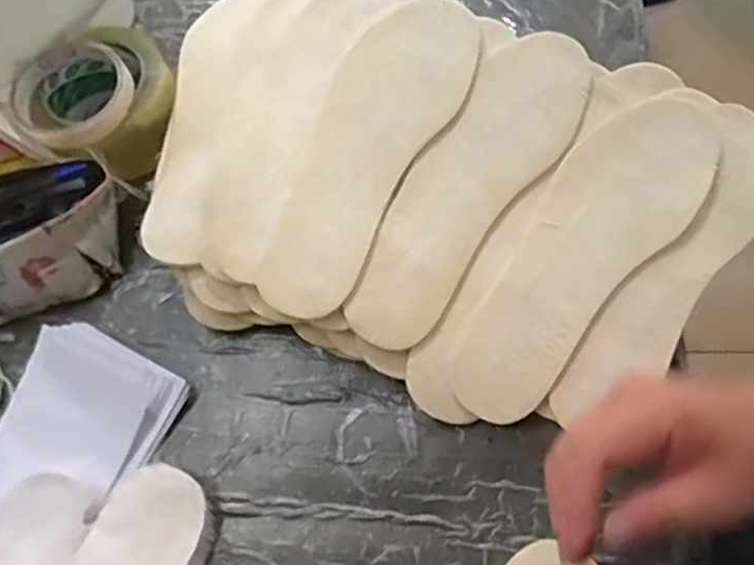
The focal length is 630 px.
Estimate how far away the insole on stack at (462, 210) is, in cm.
45.2
